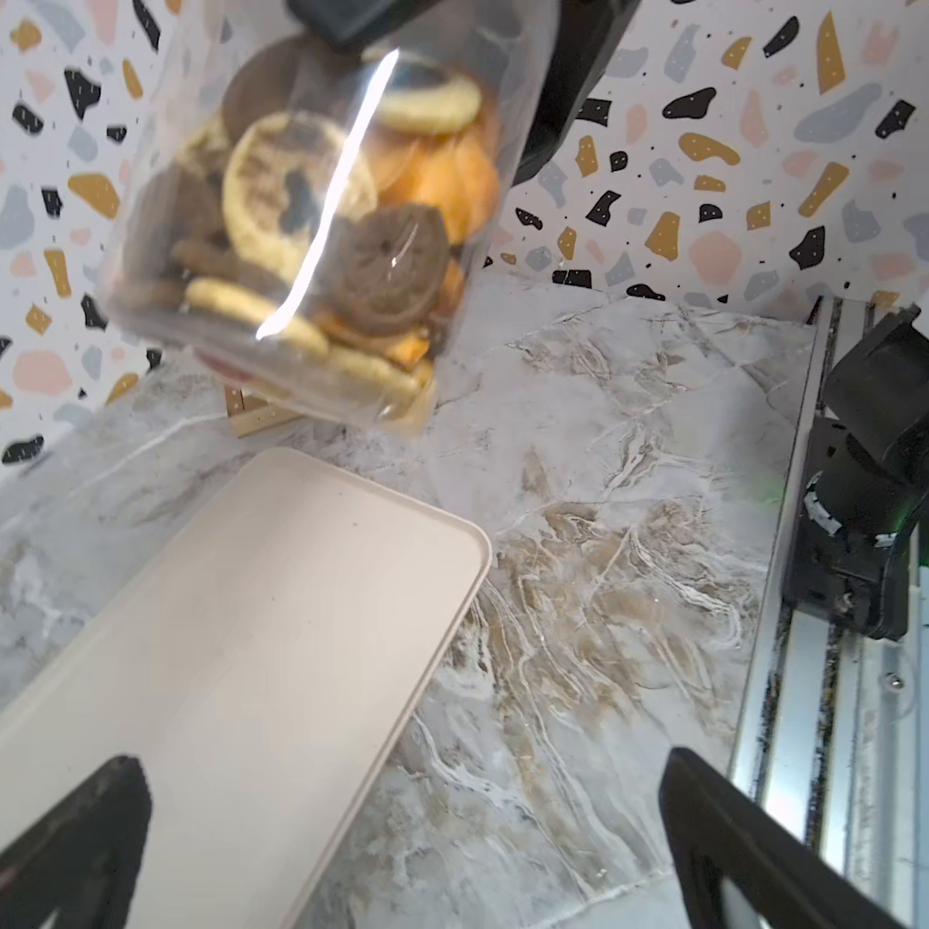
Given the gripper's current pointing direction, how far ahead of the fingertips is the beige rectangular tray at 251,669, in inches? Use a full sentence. The remaining forward travel before the fingers are even with the beige rectangular tray at 251,669 is 8.9 in.
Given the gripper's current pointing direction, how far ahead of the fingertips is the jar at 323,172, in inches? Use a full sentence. The remaining forward travel before the fingers are even with the jar at 323,172 is 2.1 in.
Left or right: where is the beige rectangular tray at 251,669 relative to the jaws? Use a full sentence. Aligning the TCP with the beige rectangular tray at 251,669 requires a shift to the left.
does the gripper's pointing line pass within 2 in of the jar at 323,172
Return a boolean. False
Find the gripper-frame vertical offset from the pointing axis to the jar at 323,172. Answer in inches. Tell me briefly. Move 3.7 in up.
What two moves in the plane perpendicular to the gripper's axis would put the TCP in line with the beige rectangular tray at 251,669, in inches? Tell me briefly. Move the gripper 4.5 in left and 8.0 in down.
